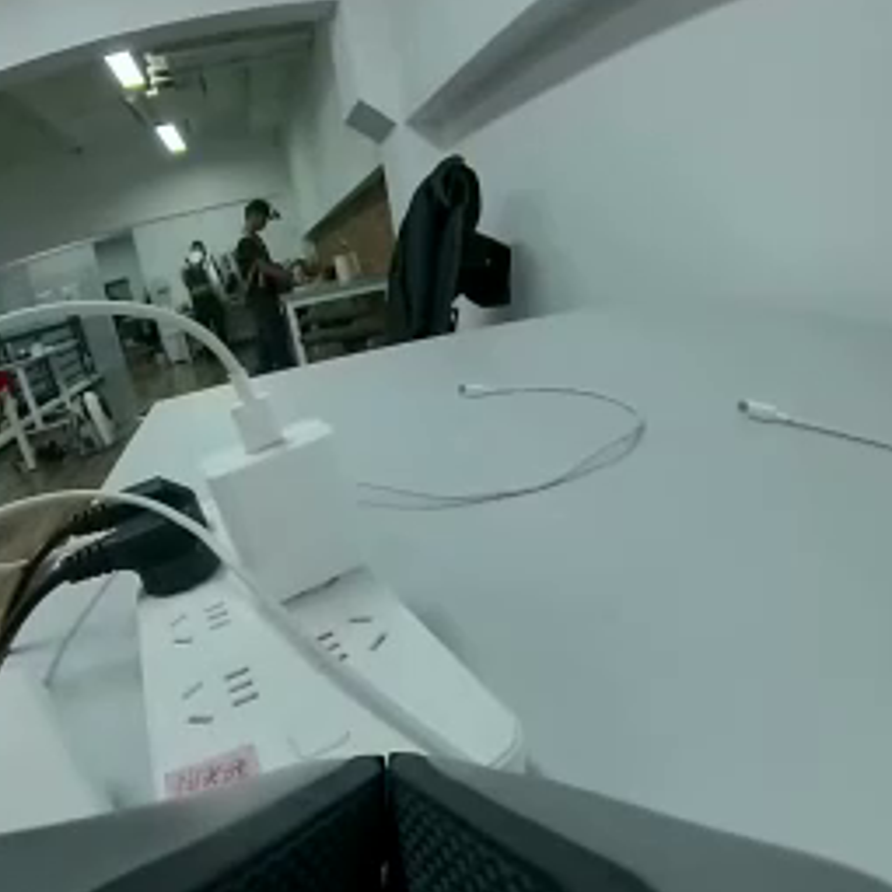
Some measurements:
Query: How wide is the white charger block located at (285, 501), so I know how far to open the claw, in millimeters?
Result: I'd put it at 46 millimeters.
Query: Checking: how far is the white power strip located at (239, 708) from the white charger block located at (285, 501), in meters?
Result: Just about 0.068 meters.
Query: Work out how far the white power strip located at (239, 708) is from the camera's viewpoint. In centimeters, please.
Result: Depth: 14.1 centimeters.
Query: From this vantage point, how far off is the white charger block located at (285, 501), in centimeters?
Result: 17.4 centimeters from the camera.
